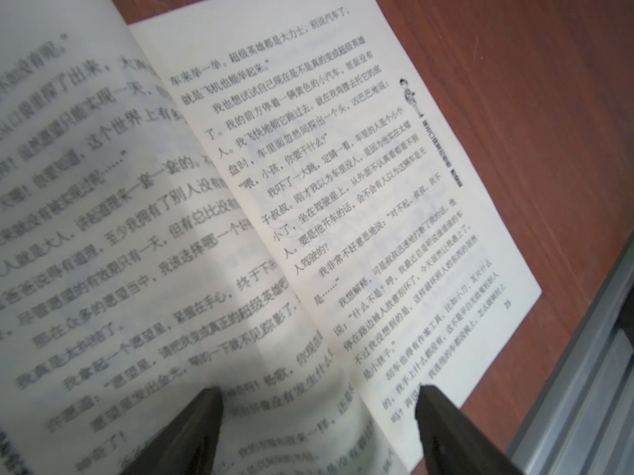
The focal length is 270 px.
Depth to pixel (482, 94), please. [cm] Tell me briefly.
18.6 cm, roughly.

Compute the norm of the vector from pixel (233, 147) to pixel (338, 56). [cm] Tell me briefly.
That's roughly 7.8 cm.

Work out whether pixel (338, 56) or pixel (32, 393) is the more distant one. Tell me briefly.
Pixel (338, 56) sits farther back.

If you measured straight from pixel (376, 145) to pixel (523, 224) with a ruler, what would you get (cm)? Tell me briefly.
They're about 12.6 cm apart.

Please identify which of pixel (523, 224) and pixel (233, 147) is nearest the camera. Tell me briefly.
That would be pixel (233, 147).

